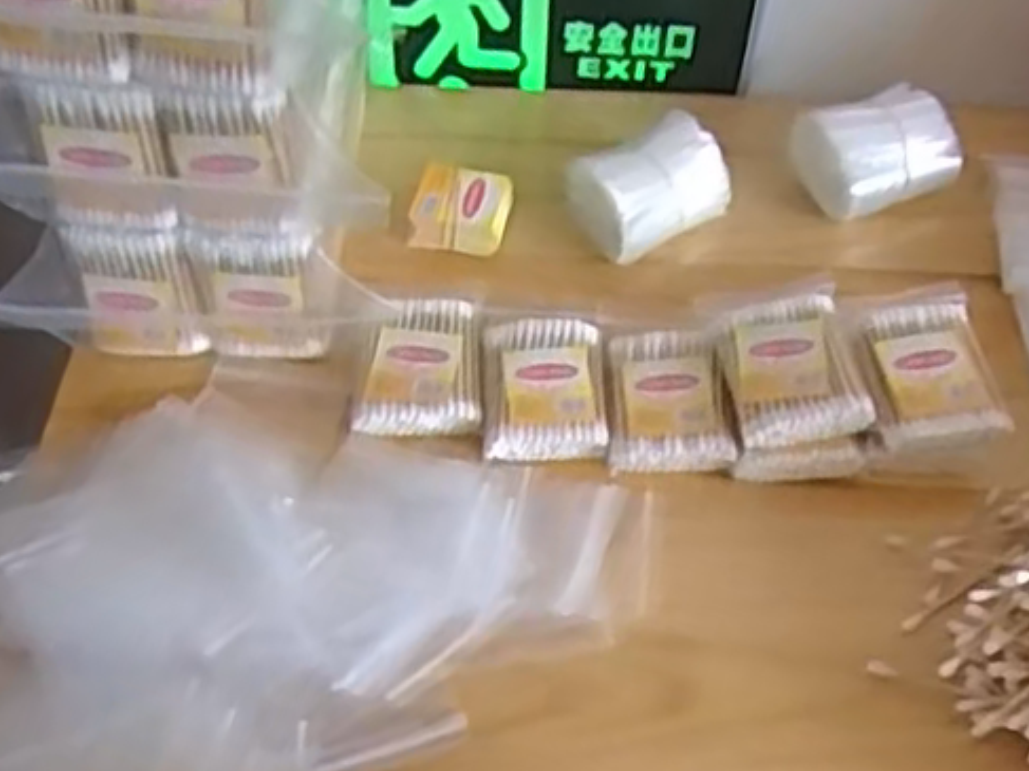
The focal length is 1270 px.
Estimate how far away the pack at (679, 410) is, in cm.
58.4
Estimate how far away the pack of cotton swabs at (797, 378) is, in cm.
58.2
